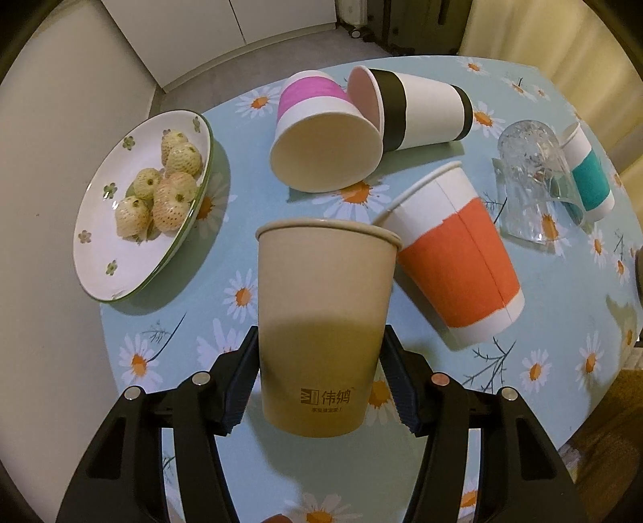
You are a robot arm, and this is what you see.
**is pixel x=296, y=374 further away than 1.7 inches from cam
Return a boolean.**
true

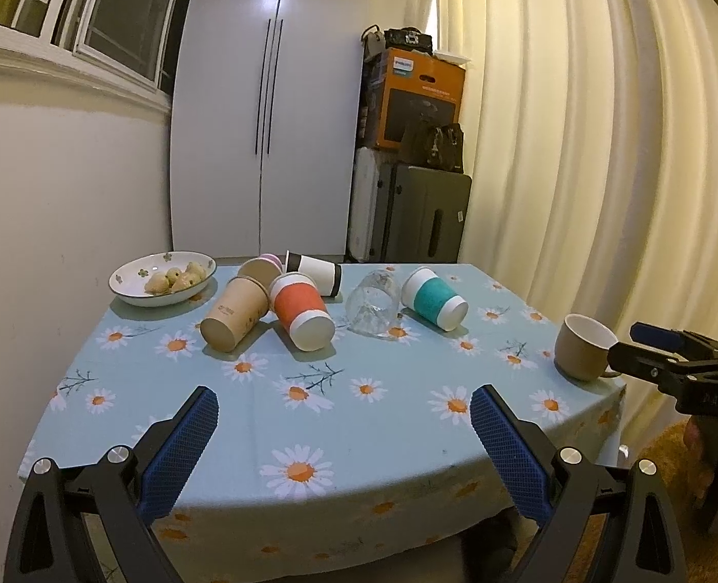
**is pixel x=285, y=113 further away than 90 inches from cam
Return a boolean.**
false

